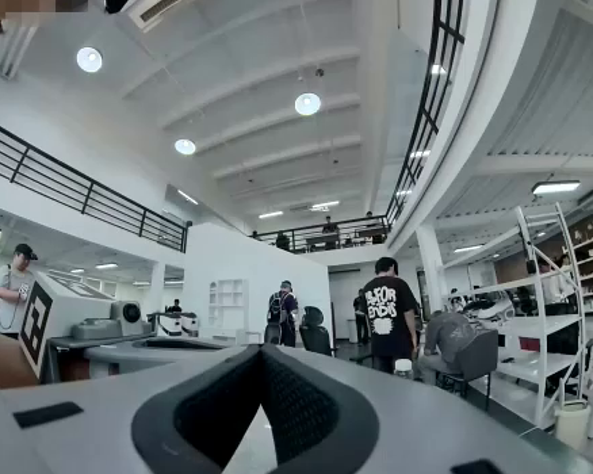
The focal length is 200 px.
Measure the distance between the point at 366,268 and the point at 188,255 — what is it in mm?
5383

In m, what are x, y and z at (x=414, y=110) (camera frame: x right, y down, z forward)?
(3.524, -3.622, 5.156)

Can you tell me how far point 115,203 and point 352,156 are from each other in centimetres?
752.0

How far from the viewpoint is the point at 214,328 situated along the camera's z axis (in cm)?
431.6

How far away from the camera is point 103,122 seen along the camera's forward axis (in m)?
3.242

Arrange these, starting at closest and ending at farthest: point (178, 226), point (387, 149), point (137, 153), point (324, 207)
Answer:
point (137, 153), point (178, 226), point (387, 149), point (324, 207)

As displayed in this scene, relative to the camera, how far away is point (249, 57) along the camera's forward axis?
3788mm

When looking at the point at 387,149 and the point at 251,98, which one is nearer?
the point at 251,98

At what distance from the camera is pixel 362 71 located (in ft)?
14.163

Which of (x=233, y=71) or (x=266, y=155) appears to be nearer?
(x=233, y=71)

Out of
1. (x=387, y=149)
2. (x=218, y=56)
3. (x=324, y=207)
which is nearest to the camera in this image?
(x=218, y=56)

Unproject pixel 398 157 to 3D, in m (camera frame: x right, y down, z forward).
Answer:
(3.811, -2.891, 7.111)

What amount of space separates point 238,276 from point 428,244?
4053 millimetres

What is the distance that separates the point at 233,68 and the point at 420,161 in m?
4.570

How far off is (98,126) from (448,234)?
9.423 m

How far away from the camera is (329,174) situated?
7.938 m

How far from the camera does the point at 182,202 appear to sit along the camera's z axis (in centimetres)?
633.6

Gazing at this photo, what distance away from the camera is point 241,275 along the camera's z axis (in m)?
4.773

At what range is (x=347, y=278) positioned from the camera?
6.388 metres

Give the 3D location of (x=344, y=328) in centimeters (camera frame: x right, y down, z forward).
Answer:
(152.9, 277.3, 596.7)

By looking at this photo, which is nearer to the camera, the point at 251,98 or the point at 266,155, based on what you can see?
the point at 251,98

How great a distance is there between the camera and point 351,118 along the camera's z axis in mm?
5920

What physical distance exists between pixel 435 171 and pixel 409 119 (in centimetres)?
425.3
